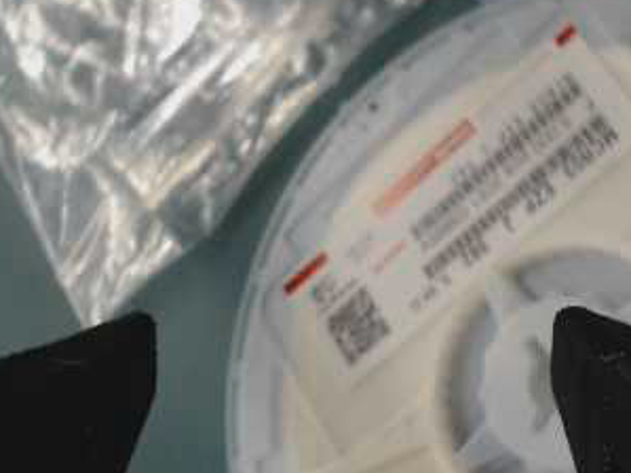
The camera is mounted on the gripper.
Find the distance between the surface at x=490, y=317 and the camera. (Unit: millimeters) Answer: 293 millimeters.
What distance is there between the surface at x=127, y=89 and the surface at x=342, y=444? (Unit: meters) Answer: 0.126 meters.
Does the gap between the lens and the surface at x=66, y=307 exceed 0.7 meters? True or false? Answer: False.
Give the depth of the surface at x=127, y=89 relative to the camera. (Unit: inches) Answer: 14.9 inches.
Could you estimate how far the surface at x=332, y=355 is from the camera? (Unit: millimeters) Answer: 315 millimeters.
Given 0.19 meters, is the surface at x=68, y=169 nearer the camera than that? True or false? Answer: False.
